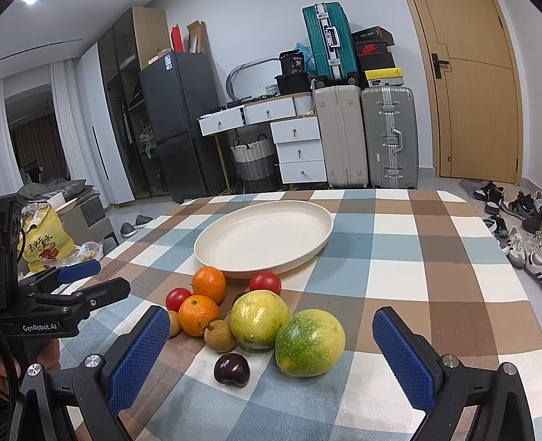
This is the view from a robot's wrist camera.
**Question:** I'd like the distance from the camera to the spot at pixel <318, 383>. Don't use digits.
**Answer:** fifteen centimetres

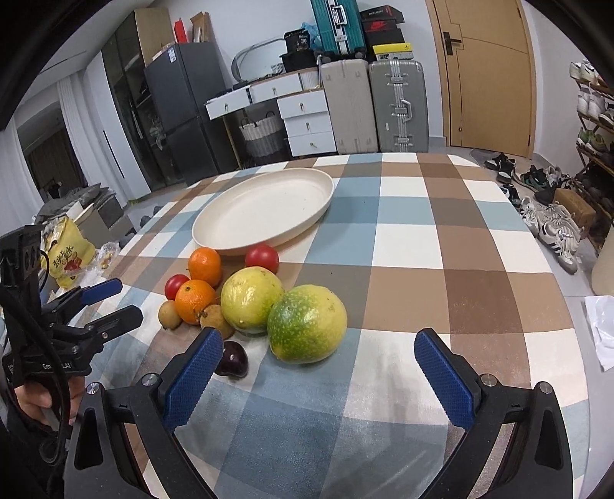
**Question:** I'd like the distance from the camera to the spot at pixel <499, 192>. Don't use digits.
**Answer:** twenty-six centimetres

